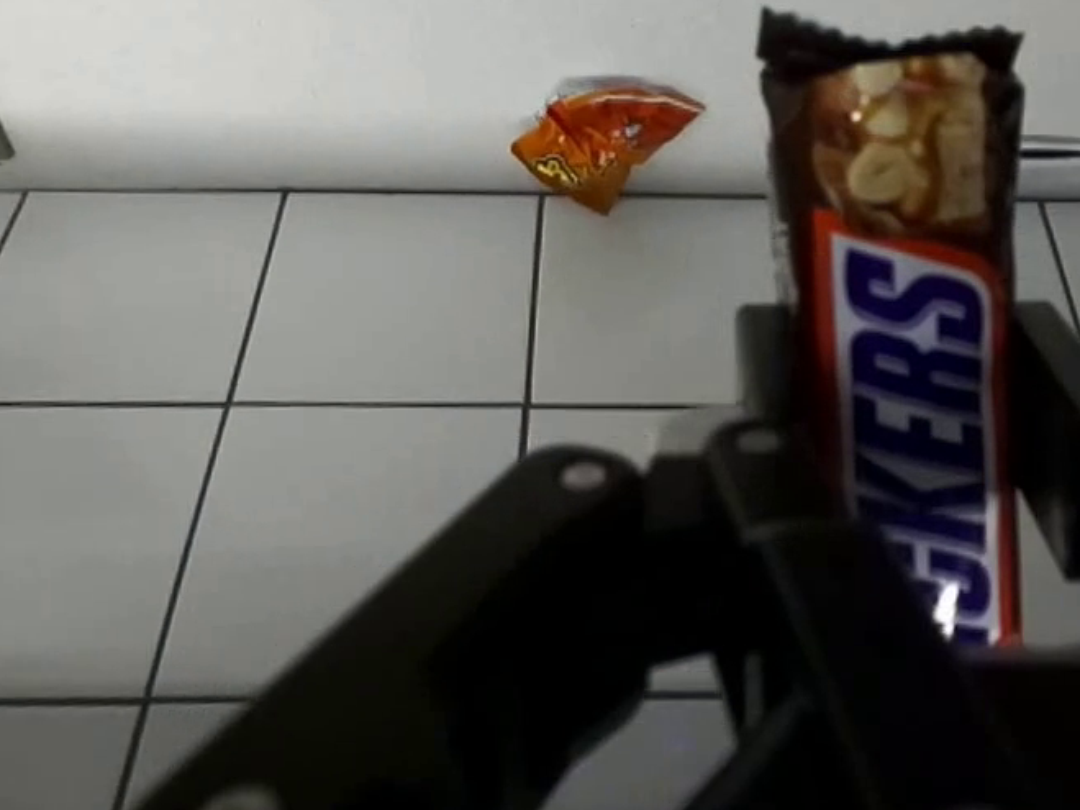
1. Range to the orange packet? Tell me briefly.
Estimated at 33.8 in.
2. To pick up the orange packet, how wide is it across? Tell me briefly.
4.3 in wide.
